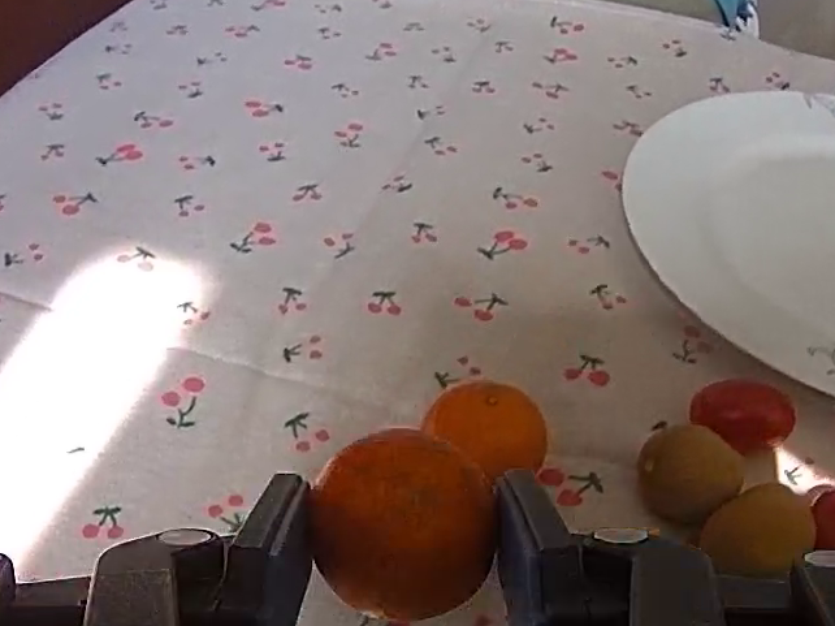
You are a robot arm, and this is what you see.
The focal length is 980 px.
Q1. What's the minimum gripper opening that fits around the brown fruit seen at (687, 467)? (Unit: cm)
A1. Approximately 2.8 cm.

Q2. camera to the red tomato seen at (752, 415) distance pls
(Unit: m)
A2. Its depth is about 0.265 m.

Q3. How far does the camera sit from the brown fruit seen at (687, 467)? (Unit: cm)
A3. Approximately 24.3 cm.

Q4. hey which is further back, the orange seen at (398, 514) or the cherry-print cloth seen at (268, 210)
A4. The cherry-print cloth sits farther back.

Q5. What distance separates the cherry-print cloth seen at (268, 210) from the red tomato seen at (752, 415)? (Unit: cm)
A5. My estimate is 18.4 cm.

